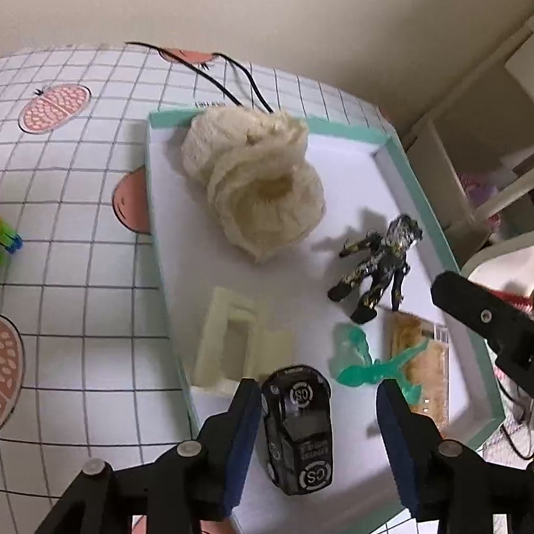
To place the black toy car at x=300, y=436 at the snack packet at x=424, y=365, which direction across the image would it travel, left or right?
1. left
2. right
2. right
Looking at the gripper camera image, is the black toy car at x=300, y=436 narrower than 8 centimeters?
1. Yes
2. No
1. Yes
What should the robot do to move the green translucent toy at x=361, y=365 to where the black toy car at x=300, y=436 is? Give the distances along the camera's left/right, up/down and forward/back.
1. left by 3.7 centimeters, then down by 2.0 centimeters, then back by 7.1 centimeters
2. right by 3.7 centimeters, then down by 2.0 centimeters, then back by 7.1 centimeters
1. left by 3.7 centimeters, then down by 2.0 centimeters, then back by 7.1 centimeters
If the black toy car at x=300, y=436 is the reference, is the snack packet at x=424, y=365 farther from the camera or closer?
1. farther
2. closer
1. farther
